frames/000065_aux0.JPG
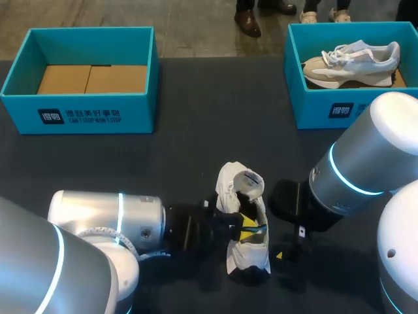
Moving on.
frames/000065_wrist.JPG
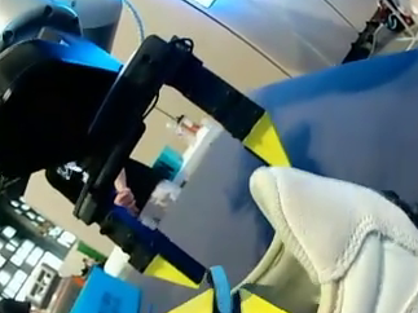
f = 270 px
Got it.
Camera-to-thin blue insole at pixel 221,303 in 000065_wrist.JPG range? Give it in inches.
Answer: 4
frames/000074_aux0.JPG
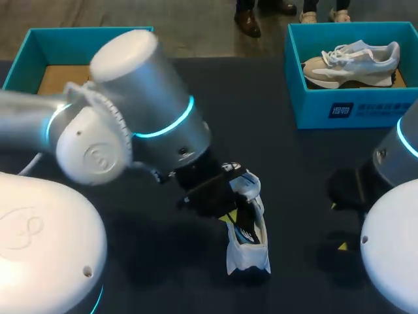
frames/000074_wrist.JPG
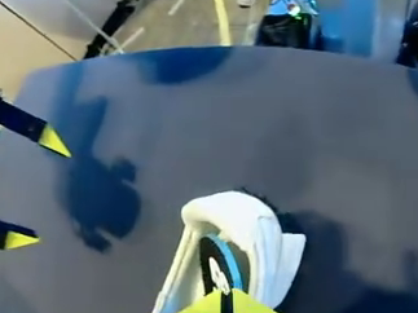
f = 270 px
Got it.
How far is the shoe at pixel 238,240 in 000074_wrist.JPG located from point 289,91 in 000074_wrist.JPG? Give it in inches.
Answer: 8
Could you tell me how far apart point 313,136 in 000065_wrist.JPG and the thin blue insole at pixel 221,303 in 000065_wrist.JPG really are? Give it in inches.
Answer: 12
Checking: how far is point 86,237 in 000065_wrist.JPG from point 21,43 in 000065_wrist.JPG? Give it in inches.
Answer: 107
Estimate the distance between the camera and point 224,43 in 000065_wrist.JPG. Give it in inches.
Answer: 75
